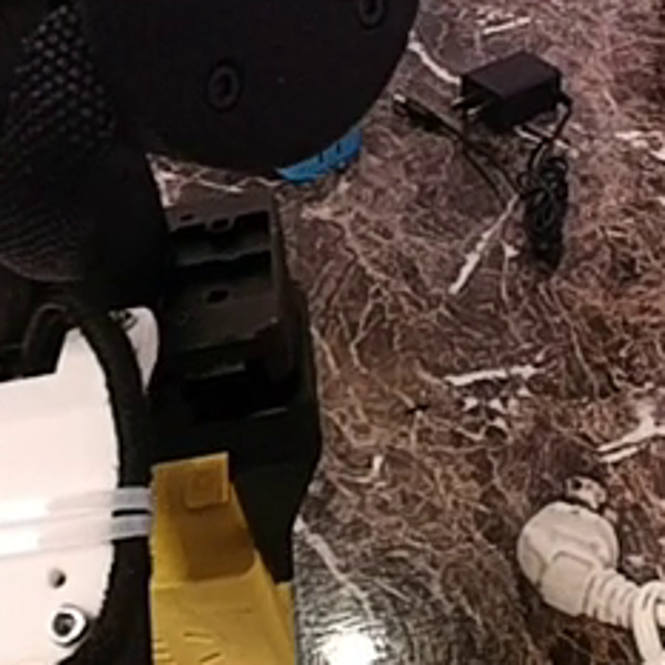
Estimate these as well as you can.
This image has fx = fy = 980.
> Of the left or right border of the picture, which does the black adapter near (515, 89) sit away from?
1: right
2: left
2
> Should the photographer's focus distance for the white plug near (563, 546) be set farther or nearer compared with that for the black adapter near (515, 89)?
1: nearer
2: farther
1
